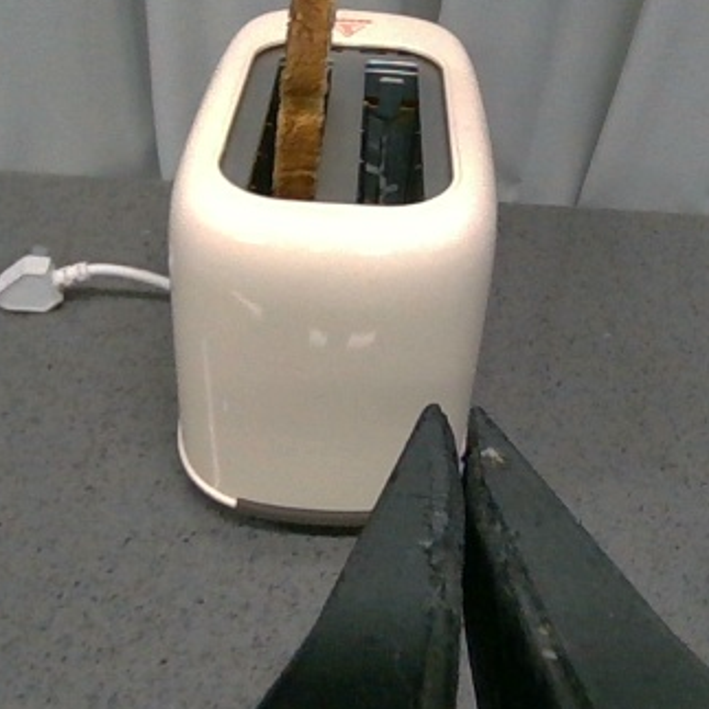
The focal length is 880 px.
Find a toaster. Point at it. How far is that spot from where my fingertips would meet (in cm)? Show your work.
Where the fingertips would meet: at (450, 437), depth: about 10.2 cm
Toaster: at (325, 310), depth: about 31.9 cm
Ahead = object depth - fingertip depth = 31.9 - 10.2 = 21.7 cm
Right of the fingertips: about -2.3 cm
Down from the fingertips: about -0.7 cm
Straight-line distance = sqrt(ahead^2 + right^2 + down^2) = sqrt(21.7^2 + (-2.3)^2 + (-0.7)^2) = 21.8 cm
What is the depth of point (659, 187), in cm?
62.8
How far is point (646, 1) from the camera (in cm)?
53.4
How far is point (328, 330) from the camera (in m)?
0.324
